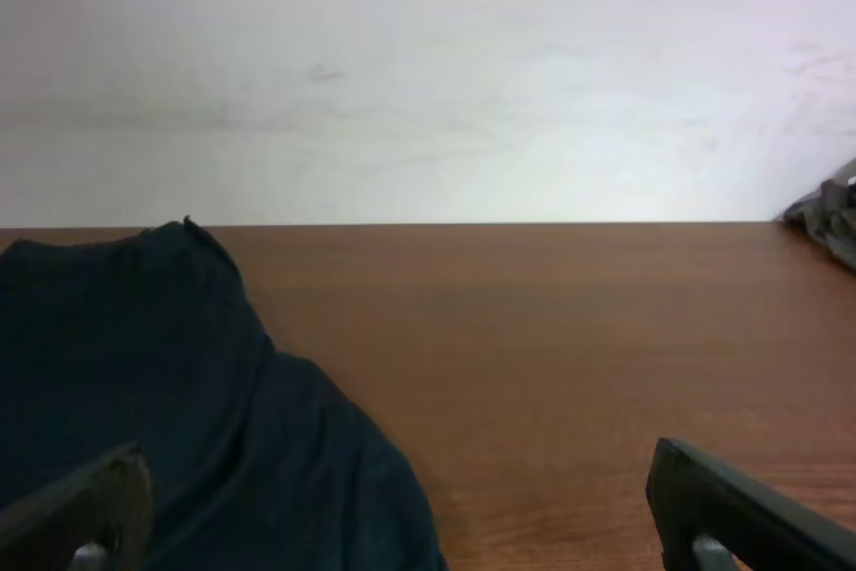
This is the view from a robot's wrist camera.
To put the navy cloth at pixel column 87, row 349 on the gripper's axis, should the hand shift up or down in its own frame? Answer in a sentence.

It's down in the gripper's frame.

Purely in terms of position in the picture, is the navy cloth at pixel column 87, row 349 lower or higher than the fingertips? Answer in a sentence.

In the picture, the navy cloth at pixel column 87, row 349 appears higher than the fingertips.

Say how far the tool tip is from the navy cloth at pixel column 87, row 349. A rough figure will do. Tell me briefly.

My estimate: 37 cm.

